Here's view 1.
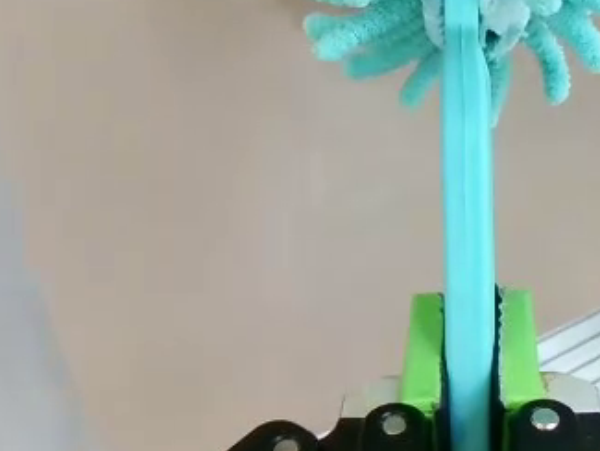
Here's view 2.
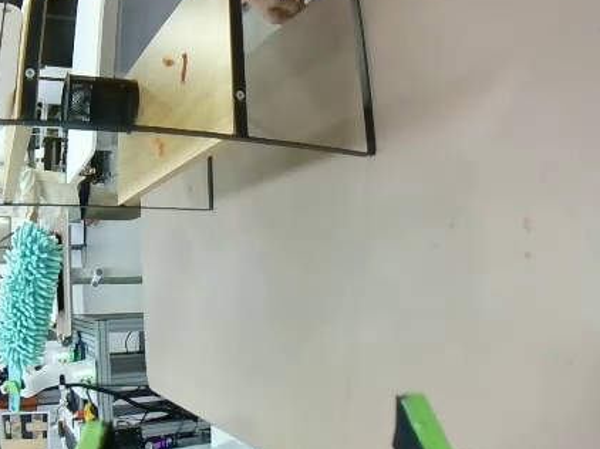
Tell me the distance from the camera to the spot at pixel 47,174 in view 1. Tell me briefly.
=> Looks like 61.9 cm.
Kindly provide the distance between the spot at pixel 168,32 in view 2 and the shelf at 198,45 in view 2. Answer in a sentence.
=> The distance is about 10.7 cm.
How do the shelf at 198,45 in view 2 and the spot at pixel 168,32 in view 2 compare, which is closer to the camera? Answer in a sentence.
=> The nearer one is the shelf at 198,45 in view 2.
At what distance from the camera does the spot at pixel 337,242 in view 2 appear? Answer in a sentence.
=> It's 57.2 cm away.
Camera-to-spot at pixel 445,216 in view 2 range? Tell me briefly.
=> 44.7 cm from the camera.
